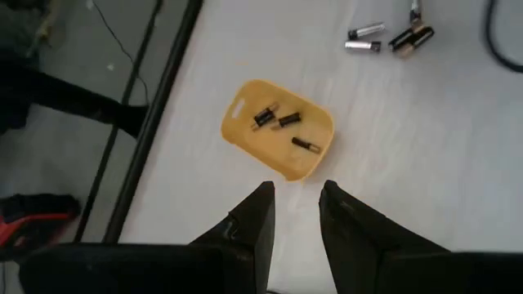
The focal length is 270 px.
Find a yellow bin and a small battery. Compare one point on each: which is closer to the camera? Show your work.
Yellow bin: pixel (265, 143), depth: about 41.8 cm
Small battery: pixel (374, 28), depth: about 37.3 cm
Compare the depths: 37.3 < 41.8
Closer to the camera: small battery
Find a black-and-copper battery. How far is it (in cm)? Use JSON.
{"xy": [298, 142], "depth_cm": 39.4}
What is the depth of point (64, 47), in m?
2.082
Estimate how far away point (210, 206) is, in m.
0.444
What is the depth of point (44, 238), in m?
1.656
